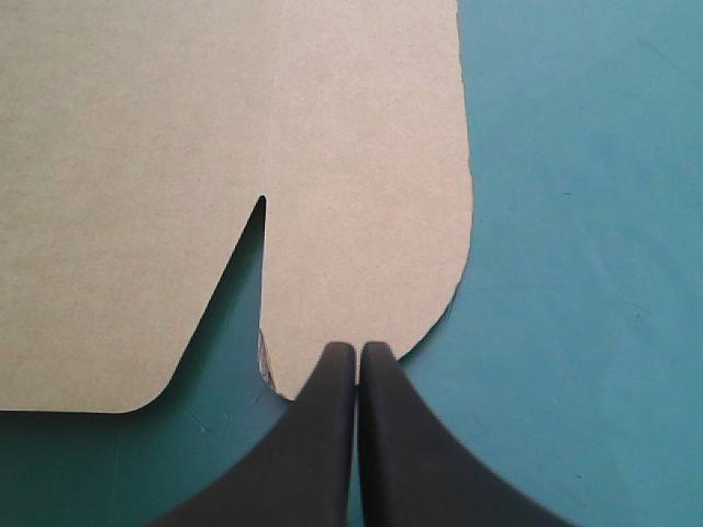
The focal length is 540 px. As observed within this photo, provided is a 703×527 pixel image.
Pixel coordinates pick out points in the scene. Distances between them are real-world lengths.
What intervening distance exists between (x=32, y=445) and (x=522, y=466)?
19.4cm

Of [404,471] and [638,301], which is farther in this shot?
[638,301]

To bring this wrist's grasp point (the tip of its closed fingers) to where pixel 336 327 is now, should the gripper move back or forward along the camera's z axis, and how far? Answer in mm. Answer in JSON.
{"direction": "forward", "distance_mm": 112}

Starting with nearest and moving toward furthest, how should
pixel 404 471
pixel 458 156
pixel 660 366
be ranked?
pixel 404 471, pixel 660 366, pixel 458 156

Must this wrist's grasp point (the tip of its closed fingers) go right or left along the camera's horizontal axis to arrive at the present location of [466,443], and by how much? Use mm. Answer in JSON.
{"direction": "right", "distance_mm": 44}

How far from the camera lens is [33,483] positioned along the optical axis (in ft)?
0.70

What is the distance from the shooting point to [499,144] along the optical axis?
274mm

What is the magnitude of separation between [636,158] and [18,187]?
0.30 metres

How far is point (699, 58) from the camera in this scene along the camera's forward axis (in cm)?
29.3

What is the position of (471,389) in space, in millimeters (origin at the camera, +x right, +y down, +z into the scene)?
(50, 62, 223)

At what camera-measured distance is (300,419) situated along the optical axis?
0.280 feet

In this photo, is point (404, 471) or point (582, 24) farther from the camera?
point (582, 24)

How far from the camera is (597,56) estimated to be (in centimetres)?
29.5

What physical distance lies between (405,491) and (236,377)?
17.4 cm

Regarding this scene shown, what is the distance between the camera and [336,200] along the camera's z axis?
0.26 m

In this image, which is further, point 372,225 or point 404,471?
point 372,225

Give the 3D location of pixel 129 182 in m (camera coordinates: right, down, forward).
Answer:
(-0.109, -0.027, 0.270)

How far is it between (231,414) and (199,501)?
0.549 ft

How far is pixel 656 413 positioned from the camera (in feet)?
0.71

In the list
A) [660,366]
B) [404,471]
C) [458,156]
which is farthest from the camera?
[458,156]

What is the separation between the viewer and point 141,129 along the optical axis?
0.934 ft

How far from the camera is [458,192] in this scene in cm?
26.1

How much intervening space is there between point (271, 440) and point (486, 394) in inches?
6.33

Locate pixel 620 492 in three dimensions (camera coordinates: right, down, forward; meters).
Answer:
(0.101, 0.095, 0.205)

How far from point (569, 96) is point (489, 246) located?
99mm

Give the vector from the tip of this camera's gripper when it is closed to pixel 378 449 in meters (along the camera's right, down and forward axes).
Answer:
(0.003, -0.001, -0.043)

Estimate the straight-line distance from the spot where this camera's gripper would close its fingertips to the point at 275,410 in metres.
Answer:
0.11
